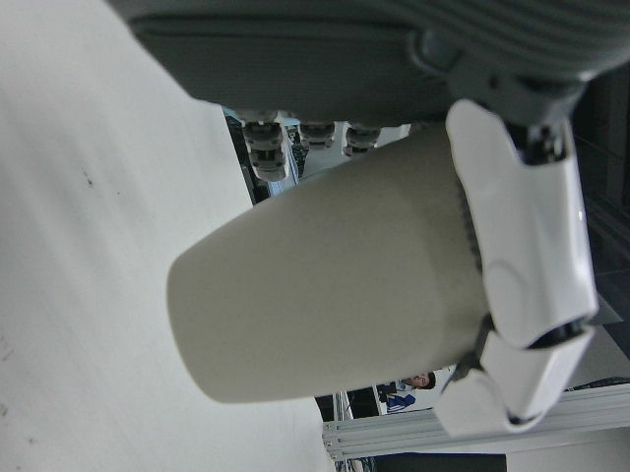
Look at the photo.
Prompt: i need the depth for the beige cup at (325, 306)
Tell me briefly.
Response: The camera is 11.1 cm from the beige cup at (325, 306).

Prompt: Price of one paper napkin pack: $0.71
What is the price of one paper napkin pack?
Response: $0.71

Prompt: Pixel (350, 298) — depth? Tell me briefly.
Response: Estimated at 10.9 cm.

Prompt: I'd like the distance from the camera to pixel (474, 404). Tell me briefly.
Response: It's 10.2 cm away.

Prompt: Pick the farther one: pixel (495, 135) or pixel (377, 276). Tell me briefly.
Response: Pixel (377, 276), I'd say.

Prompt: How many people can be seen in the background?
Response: One person can be seen.

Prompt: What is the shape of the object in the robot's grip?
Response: A tapered cylinder

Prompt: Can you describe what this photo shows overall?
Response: A robotic hand with white and dark grey parts is holding a plain beige cup close to the camera. A pale surface with a few small marks fills the left side. The background looks like an indoor room, with a metal rail and a person partly in view.

